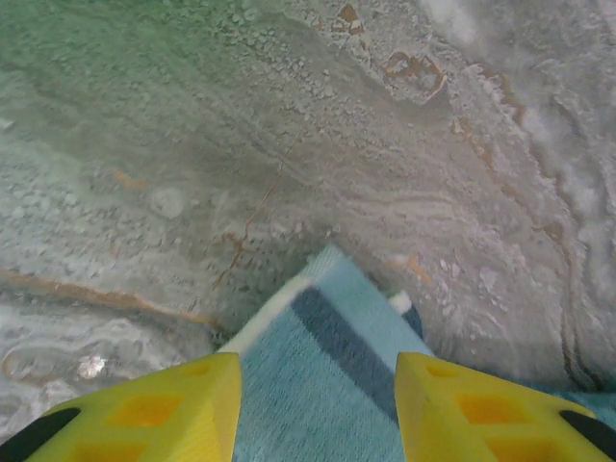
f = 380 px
Operator: Give me the range from the camera to the spot at pixel (330,204). Give it in centimeters. Roughly is fine.
Robot: 13 centimeters
Operator: What's the distance from my viewpoint to the spot at pixel (449,205)? Give it in centimeters. Roughly is fine.
Robot: 14 centimeters
Operator: how far between the spot at pixel (484,110) and the spot at pixel (132,118)
Give it in centimeters. Roughly is fine.
Robot: 12 centimeters
Operator: Judging by depth only, is the spot at pixel (132,118) nearer to the viewer than the spot at pixel (484,110)? Answer yes or no.
Robot: Yes
Operator: Let me check the distance from the spot at pixel (338,149) to the spot at pixel (231,325). Give it in centimeters. Roughly is fine.
Robot: 7 centimeters
Operator: How far does the camera sit from the spot at pixel (338,149)? Give it in centimeters. Roughly is fine.
Robot: 13 centimeters
Operator: At what distance from the camera does the spot at pixel (30,290) appear? Give it in centimeters. Roughly is fine.
Robot: 12 centimeters
